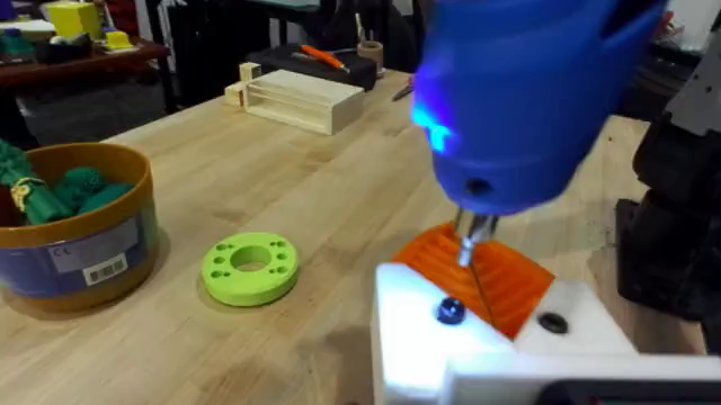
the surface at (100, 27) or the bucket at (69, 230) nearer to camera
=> The bucket at (69, 230)
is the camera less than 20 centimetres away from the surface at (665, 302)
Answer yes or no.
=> No
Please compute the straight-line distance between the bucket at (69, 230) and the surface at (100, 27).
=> 152.0 centimetres
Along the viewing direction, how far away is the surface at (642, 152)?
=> 38.4 centimetres
